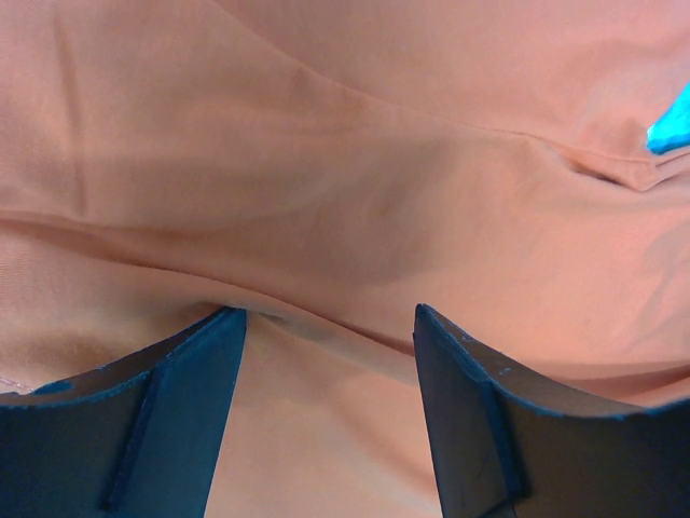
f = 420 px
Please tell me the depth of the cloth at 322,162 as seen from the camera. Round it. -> 0.13m
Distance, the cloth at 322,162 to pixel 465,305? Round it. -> 0.10m
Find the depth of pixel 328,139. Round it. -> 0.13m
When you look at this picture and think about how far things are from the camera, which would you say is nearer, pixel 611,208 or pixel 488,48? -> pixel 488,48
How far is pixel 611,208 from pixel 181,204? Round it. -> 0.18m
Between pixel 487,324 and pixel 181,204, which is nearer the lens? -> pixel 181,204
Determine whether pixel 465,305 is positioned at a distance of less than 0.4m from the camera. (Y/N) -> Y
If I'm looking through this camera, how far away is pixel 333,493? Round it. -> 0.20m
